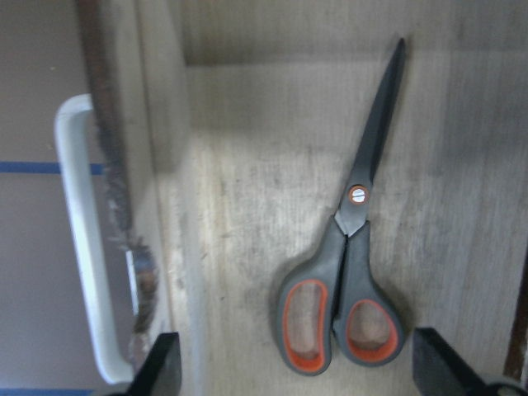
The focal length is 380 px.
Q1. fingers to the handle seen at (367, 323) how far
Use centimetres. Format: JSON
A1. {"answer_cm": 9.5}

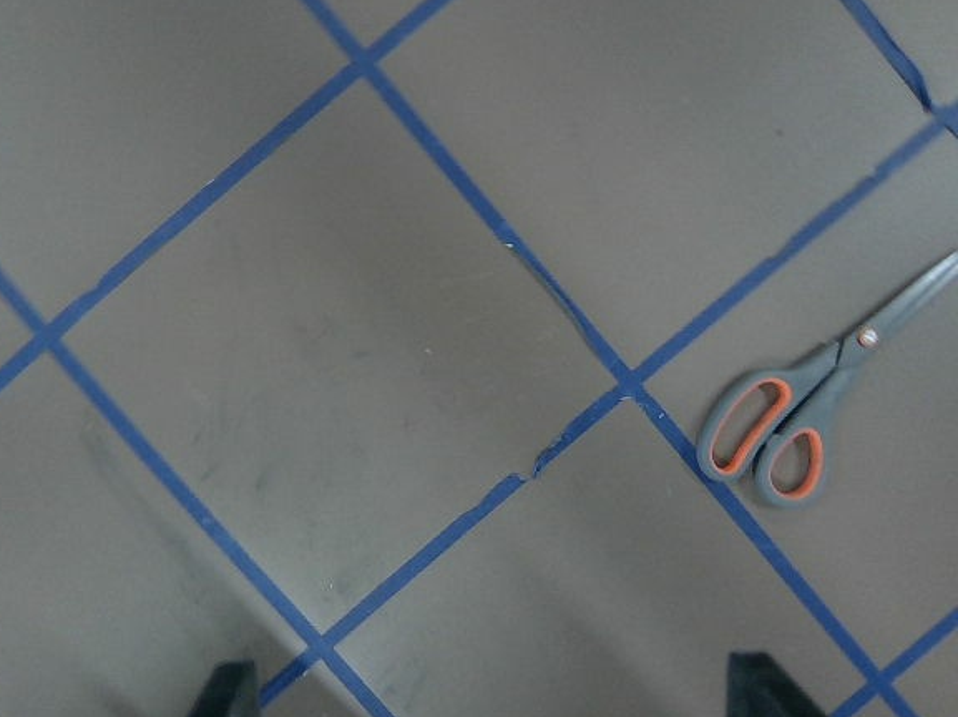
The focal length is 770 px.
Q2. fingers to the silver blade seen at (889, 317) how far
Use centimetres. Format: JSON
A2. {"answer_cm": 39.8}

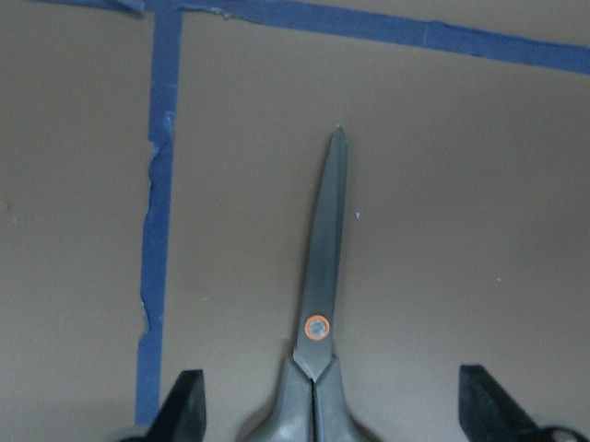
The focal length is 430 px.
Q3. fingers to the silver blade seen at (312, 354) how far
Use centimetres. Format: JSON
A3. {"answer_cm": 2.0}

